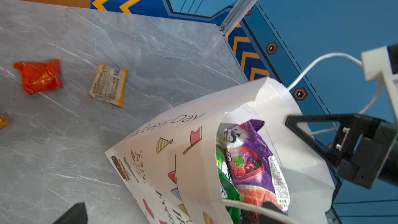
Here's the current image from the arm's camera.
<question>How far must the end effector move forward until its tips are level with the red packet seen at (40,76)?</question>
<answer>Looking down the gripper's axis, the fingertips are behind the red packet seen at (40,76) by 294 millimeters.</answer>
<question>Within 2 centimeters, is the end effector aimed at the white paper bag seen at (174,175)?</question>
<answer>No</answer>
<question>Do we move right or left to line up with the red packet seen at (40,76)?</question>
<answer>Aligning the TCP with the red packet seen at (40,76) requires a shift to the left.</answer>
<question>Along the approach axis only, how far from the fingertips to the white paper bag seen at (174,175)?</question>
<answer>Along the tool axis, the white paper bag seen at (174,175) sits beyond the tool tip by 63 millimeters.</answer>
